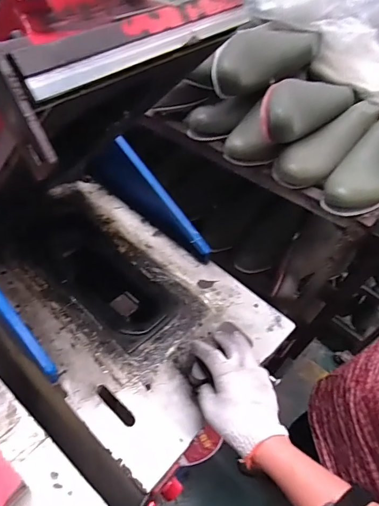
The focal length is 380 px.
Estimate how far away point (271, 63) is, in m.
0.609
